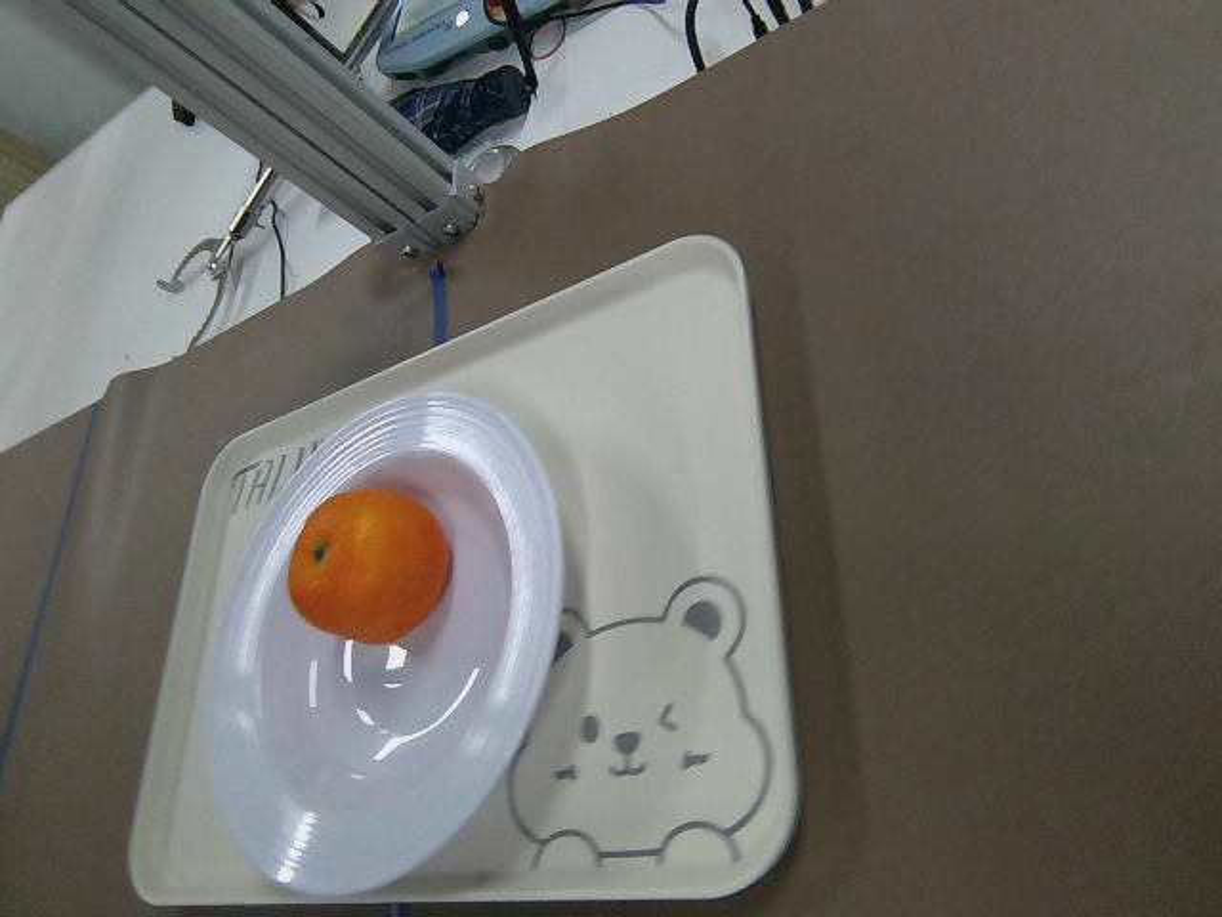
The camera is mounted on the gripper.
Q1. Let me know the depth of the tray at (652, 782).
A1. The tray at (652, 782) sits about 32.8 cm away.

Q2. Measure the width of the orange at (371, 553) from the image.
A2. That'd be about 7.0 cm.

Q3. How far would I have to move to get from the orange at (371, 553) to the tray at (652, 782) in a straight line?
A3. Roughly 15.6 cm in a straight line.

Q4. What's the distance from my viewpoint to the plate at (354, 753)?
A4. It's 42.4 cm away.

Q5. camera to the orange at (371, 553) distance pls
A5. About 38.9 cm.

